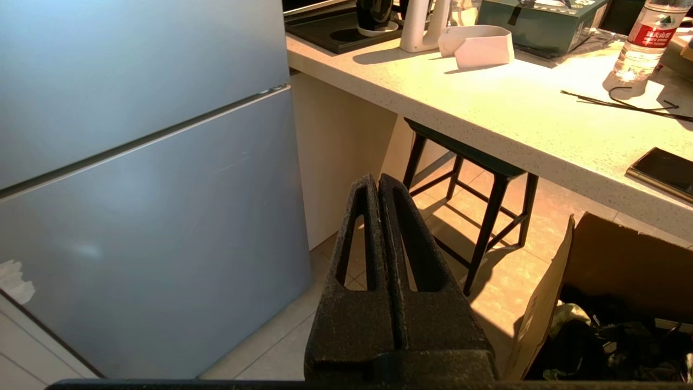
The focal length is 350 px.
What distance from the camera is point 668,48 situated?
622 millimetres

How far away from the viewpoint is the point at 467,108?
57.0 cm

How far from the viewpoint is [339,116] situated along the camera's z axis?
1019 millimetres

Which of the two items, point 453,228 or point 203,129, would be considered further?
point 453,228

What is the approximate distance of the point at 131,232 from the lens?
0.649 metres

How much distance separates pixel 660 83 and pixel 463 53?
362 millimetres

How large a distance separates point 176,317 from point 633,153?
37.77 inches

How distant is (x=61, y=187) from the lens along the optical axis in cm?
53.2

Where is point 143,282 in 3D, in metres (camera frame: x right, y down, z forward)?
(-0.424, 0.182, 0.722)

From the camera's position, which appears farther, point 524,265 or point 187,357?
point 524,265

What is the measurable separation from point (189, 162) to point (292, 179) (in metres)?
0.281

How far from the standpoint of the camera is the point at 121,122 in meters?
0.550

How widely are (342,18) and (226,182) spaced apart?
0.517 metres

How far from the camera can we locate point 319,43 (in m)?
0.781

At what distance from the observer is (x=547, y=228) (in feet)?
4.844

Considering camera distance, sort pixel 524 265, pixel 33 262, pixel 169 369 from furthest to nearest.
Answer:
1. pixel 524 265
2. pixel 169 369
3. pixel 33 262

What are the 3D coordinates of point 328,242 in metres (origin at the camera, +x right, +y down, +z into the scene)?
(-0.075, 0.190, 1.386)

